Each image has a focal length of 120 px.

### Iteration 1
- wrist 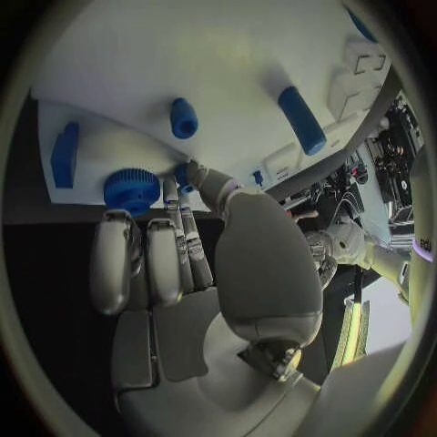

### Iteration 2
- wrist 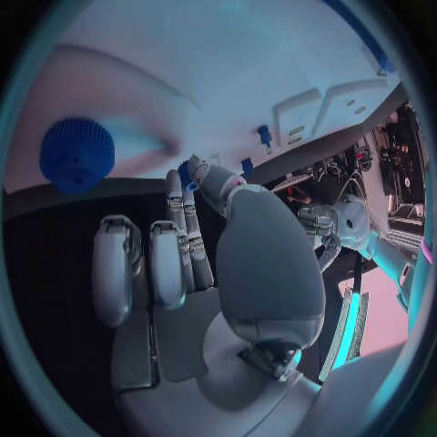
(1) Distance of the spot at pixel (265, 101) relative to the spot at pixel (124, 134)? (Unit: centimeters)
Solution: 11.9
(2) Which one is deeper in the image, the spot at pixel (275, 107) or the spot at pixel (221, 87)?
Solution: spot at pixel (275, 107)
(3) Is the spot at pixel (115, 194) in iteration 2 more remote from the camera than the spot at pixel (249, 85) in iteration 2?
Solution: yes
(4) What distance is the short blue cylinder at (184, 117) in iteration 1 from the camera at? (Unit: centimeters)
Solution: 5.0
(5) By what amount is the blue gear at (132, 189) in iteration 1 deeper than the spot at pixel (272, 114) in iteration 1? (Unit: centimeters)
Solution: 2.1
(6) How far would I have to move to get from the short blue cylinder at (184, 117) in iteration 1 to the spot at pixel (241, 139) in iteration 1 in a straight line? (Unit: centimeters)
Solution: 6.9
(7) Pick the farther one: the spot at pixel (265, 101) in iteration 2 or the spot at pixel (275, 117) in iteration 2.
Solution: spot at pixel (275, 117) in iteration 2
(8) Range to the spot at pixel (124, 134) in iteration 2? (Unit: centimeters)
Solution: 6.8
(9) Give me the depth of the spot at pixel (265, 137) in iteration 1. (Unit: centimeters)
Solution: 10.7
